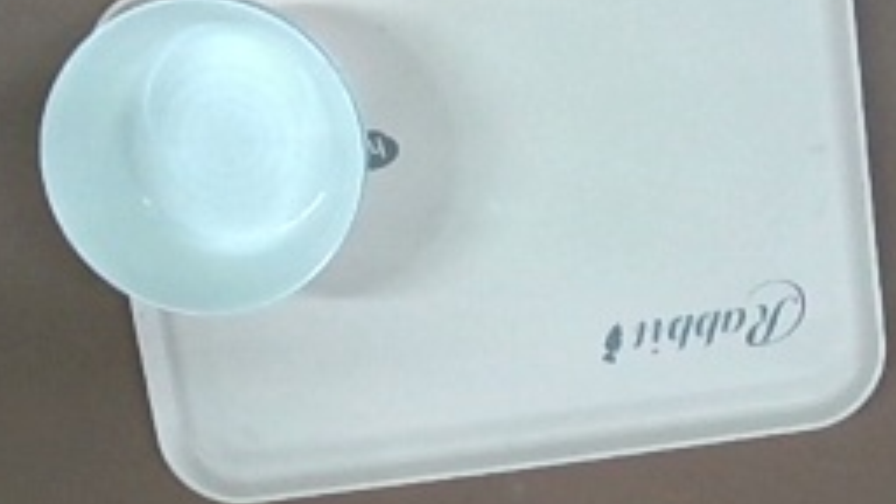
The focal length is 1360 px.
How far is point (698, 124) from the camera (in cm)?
55.4
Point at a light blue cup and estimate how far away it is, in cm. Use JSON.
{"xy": [204, 127], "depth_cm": 53.8}
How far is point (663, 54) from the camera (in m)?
0.549
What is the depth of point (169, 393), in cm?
57.3
